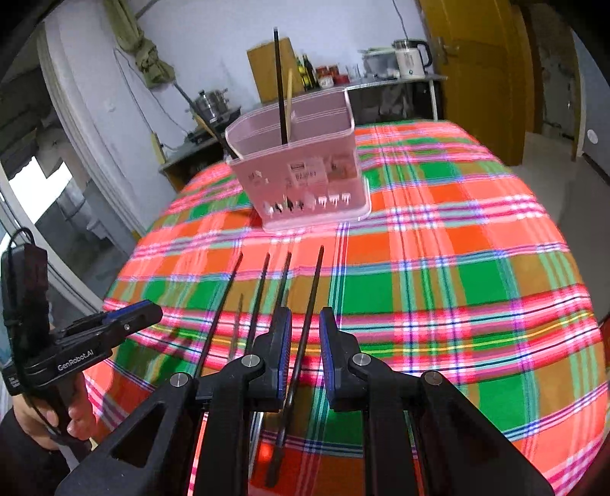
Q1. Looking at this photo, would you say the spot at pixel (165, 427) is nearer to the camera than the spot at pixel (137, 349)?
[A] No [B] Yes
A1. [B] Yes

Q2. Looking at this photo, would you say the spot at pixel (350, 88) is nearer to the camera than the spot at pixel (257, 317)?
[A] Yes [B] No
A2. [B] No

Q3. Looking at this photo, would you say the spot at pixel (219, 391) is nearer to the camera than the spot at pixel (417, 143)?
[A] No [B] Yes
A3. [B] Yes

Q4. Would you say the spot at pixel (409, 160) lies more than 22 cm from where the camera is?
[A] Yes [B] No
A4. [A] Yes

